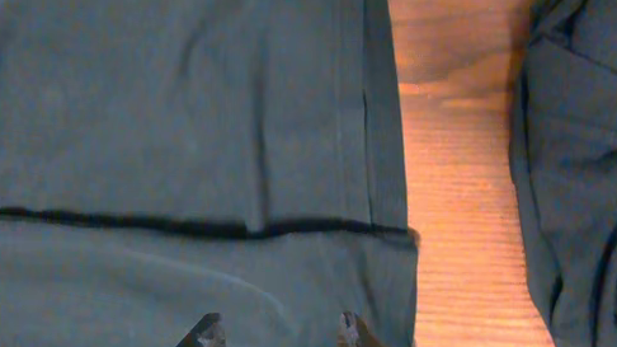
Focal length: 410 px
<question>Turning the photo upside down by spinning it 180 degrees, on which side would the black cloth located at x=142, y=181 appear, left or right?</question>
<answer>right</answer>
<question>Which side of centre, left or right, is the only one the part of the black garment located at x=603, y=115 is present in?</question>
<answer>right</answer>
